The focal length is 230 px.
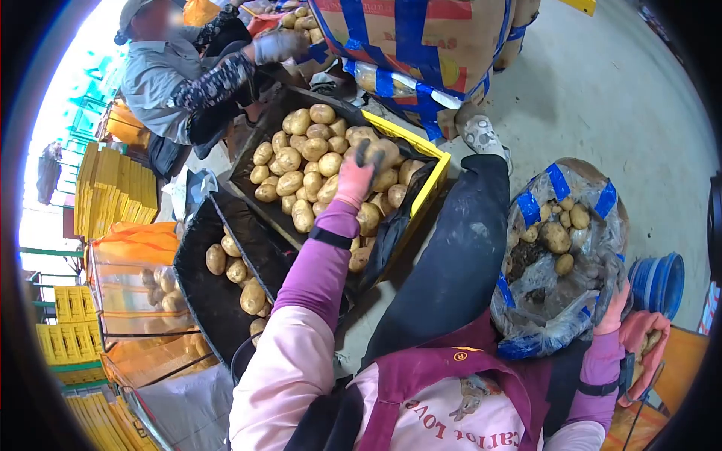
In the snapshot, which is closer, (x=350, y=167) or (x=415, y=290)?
(x=415, y=290)

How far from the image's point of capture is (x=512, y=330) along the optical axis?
393mm

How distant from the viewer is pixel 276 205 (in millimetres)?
713

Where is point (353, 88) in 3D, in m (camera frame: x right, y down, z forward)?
(-0.075, -0.544, 0.775)

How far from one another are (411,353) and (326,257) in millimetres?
206

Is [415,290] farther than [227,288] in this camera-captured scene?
No

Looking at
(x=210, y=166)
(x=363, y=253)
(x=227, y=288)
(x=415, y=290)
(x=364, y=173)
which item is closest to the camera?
(x=415, y=290)

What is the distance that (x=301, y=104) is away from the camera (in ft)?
2.37

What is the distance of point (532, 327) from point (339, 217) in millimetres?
470

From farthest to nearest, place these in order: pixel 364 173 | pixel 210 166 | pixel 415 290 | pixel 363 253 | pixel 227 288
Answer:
pixel 210 166 > pixel 227 288 > pixel 363 253 > pixel 364 173 > pixel 415 290

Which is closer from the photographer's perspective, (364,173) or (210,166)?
(364,173)

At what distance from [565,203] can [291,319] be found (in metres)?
0.75

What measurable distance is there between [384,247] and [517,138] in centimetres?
63.5

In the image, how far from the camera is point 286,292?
0.35 m

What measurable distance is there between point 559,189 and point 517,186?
0.818ft

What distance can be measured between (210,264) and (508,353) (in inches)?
33.83

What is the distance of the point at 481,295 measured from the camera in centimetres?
31.7

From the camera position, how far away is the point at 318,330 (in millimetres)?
293

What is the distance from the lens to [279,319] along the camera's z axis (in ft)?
0.93

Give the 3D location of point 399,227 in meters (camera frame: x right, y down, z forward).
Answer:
(0.058, -0.004, 0.494)

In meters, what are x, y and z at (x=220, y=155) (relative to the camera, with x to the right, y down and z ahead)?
(-0.802, -0.389, 0.983)

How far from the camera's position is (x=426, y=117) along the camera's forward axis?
1.936 feet

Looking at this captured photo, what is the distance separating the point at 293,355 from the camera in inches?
8.85
